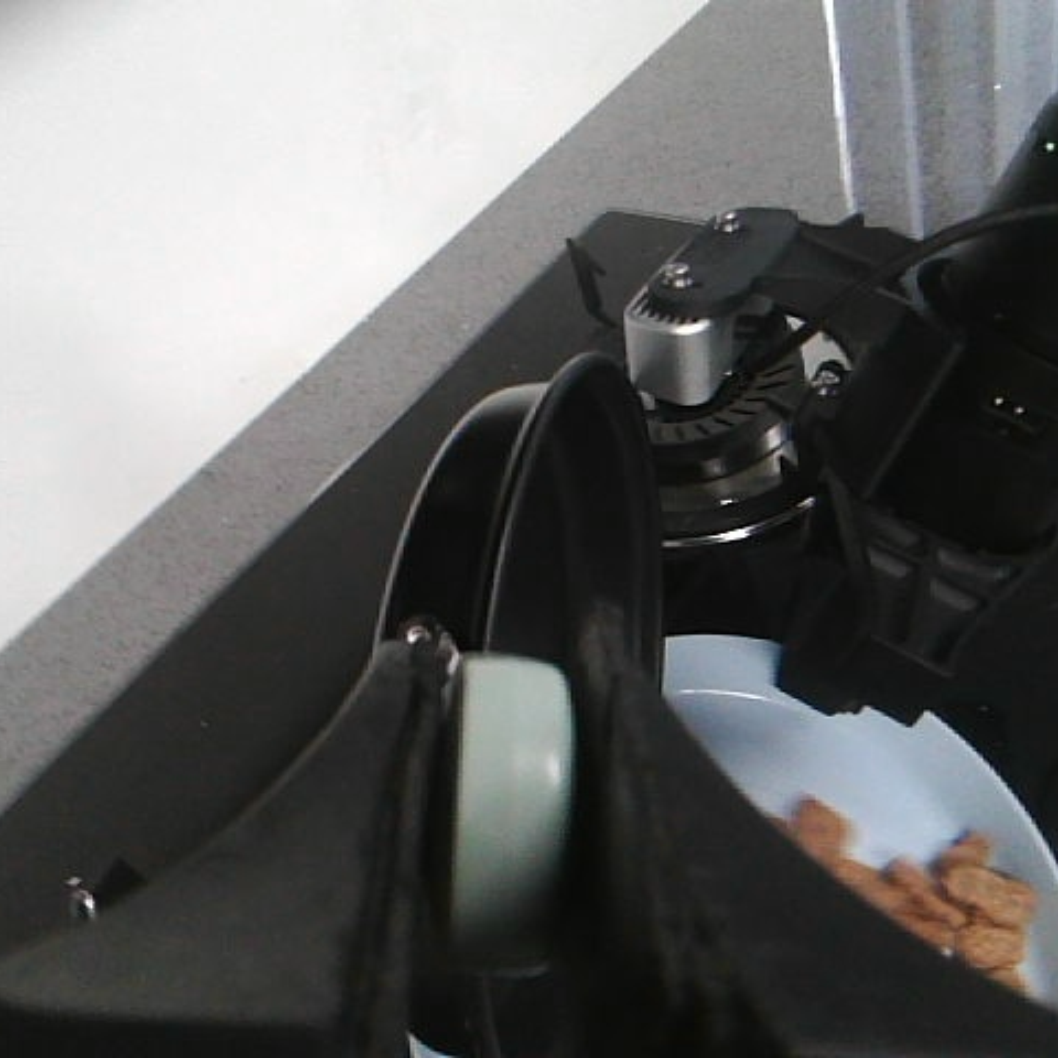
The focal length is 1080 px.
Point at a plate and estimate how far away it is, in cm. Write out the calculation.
Pixel: (911, 787)
Edge pixels: (866, 862), (954, 735)
Apparent size = √((954 - 866)² + (862 - 735)²) = 155 px
Real size ≈ 5.2 cm
Distance = focal length · real size / apparent size = 1080 · 5.2 / 155 = 36.2 cm
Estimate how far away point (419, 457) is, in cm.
60.5
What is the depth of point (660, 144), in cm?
77.6
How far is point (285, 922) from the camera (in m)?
0.064
